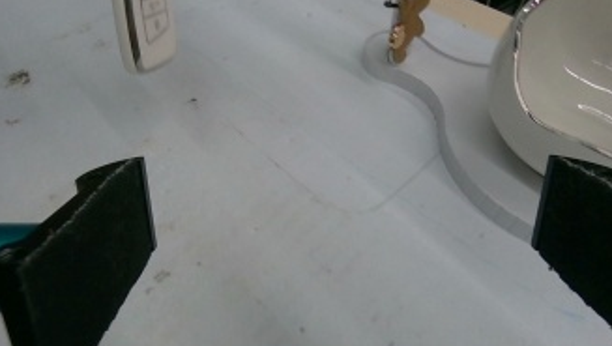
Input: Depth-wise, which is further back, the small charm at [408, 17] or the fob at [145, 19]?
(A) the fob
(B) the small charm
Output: (B)
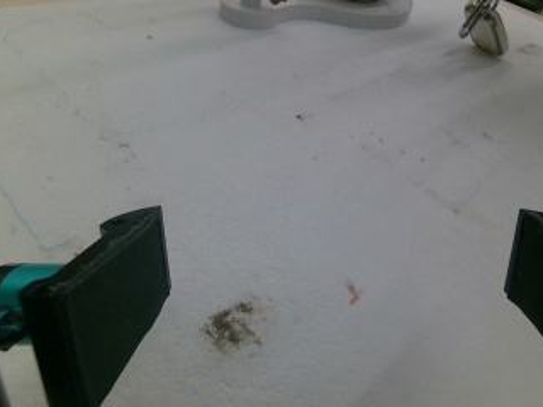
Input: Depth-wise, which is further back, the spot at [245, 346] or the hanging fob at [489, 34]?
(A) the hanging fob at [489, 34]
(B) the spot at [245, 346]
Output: (A)
